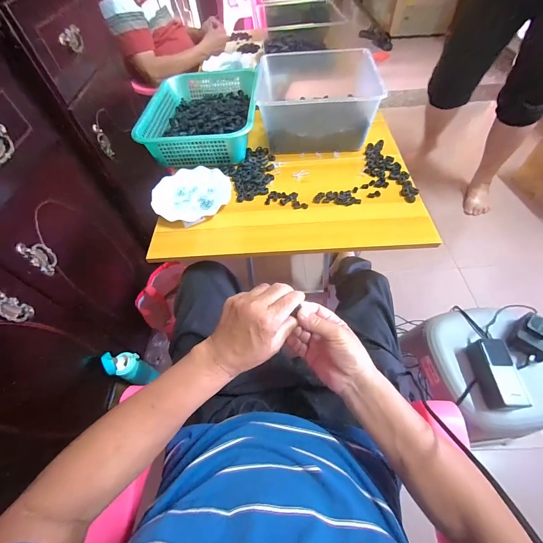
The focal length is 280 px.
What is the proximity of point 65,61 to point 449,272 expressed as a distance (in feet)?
4.389

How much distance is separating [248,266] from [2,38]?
72.4cm

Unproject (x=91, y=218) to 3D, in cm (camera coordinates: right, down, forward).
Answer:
(-47.4, -13.8, 73.3)

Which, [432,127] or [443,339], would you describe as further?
[432,127]

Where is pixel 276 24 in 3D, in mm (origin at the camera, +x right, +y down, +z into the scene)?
(21, -1029, 1160)

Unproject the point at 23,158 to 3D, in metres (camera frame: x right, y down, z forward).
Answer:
(-0.480, -0.219, 0.540)

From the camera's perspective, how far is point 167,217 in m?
0.618

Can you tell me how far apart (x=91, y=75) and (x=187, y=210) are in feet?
1.448

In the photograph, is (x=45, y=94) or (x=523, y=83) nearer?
(x=45, y=94)

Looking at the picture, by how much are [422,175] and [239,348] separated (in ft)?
5.002

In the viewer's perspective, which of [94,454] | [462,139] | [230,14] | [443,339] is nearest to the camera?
[94,454]

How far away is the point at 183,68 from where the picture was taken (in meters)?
1.096

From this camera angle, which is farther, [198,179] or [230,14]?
[230,14]

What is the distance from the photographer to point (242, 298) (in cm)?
34.9

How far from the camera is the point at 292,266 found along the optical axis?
115.7cm

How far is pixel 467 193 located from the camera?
1266mm

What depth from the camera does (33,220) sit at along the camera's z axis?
0.570 metres

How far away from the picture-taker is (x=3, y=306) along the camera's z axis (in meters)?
0.478

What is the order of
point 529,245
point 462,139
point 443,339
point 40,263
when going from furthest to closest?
point 529,245 > point 462,139 > point 443,339 > point 40,263

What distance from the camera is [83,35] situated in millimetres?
666

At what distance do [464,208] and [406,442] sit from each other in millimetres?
1238

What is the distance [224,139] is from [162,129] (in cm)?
26.0

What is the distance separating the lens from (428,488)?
0.303 m
